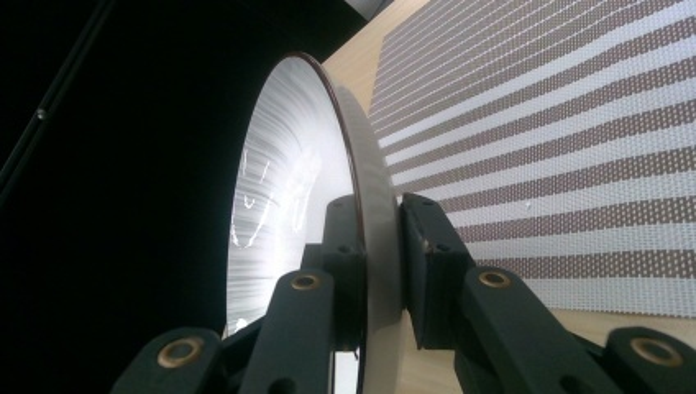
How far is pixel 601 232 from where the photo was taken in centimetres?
16.9

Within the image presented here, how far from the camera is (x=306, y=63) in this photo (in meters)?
0.162

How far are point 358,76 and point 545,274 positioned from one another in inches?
13.14

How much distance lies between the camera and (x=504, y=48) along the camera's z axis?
26.2 centimetres

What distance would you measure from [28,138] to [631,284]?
144.6cm

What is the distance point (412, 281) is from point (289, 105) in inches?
5.46

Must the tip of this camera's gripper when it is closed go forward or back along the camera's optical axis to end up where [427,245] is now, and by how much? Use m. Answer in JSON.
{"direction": "back", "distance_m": 0.037}

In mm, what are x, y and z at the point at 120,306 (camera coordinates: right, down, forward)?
(-767, 371, 1199)

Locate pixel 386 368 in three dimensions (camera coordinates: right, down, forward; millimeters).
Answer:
(9, 39, 80)

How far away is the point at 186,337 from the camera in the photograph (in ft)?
0.194

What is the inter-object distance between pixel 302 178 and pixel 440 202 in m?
0.109

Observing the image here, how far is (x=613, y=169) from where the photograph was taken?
0.174 meters

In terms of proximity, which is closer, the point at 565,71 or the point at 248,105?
the point at 565,71

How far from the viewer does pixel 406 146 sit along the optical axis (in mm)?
315

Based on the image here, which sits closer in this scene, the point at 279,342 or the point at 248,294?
the point at 279,342

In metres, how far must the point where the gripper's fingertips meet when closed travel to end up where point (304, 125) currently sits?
0.097

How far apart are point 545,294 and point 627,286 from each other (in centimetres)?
3.6

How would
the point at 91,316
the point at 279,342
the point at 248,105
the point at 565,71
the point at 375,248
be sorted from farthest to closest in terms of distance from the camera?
the point at 248,105 > the point at 91,316 > the point at 565,71 > the point at 375,248 > the point at 279,342

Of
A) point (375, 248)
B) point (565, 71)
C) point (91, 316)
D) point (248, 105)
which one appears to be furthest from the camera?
point (248, 105)

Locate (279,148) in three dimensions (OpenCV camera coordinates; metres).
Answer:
(-0.040, -0.028, 0.211)

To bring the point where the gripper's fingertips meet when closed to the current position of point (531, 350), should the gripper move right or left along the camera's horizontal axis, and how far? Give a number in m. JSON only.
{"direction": "right", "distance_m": 0.018}

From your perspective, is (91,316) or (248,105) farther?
(248,105)

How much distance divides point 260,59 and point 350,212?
1498 millimetres

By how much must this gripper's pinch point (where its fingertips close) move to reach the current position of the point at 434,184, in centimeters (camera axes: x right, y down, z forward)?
(5.7, -1.6, 15.9)

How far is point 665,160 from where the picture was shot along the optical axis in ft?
0.522

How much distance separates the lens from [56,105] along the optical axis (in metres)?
1.121

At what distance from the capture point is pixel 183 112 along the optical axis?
1322 millimetres
